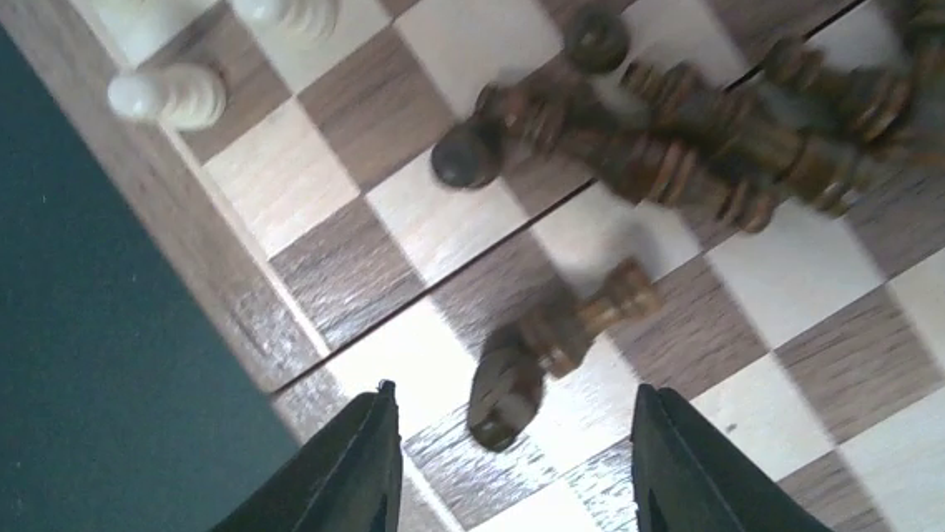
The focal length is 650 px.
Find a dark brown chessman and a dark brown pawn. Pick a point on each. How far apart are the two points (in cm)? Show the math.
Dark brown chessman: pixel (550, 341), depth: about 14.6 cm
Dark brown pawn: pixel (867, 100), depth: about 13.2 cm
Offset across the image: about 8.3 cm
Depth offset = 14.6 - 13.2 = 1.4 cm
Total distance = sqrt(offset across the image^2 + depth offset^2) = sqrt(8.3^2 + 1.4^2) = 8.4 cm
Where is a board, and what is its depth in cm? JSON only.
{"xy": [857, 349], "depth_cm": 15.4}
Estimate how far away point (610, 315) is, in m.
0.147
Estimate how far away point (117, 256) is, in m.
0.196
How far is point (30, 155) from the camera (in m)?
0.195
